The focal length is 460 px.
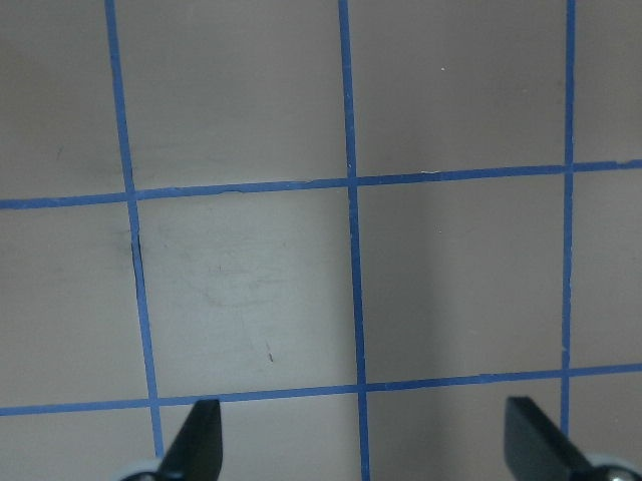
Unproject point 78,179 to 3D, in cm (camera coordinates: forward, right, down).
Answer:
(50.2, -26.7, -6.5)

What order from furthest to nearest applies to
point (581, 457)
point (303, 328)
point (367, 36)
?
point (303, 328) > point (367, 36) > point (581, 457)

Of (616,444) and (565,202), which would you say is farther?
(616,444)

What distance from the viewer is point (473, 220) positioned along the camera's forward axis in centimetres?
52.0

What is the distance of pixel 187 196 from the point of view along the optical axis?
508 mm

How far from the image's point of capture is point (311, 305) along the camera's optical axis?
527 mm

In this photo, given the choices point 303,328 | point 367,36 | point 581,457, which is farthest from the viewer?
point 303,328

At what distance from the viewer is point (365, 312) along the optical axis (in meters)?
0.530

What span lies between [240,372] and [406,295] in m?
0.211

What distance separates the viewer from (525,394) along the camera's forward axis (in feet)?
1.800

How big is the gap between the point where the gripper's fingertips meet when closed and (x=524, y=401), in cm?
5.3

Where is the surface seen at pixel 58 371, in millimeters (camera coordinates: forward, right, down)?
(529, -305, 151)

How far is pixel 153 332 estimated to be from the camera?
0.526 m

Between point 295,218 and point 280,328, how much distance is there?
0.415ft

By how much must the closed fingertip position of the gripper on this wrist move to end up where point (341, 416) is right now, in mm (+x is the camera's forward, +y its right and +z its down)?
(385, 7, 150)

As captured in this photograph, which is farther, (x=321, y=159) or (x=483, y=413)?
(x=483, y=413)

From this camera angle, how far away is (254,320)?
0.528 meters

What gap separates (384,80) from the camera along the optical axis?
19.59 inches

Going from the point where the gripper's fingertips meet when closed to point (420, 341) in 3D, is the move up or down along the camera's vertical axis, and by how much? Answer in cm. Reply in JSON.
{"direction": "down", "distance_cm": 5.9}

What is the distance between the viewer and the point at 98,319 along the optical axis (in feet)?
1.713

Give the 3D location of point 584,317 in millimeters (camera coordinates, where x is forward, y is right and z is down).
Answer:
(539, 301, 90)

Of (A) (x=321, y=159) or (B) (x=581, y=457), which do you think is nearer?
(B) (x=581, y=457)

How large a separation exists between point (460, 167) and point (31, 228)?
0.476m

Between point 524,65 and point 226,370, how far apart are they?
1.553 feet

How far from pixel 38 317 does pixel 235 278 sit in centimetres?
22.5

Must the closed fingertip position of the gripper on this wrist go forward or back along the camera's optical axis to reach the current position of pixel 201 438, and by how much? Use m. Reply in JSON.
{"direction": "back", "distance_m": 0.037}

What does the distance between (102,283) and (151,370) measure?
11.4 cm
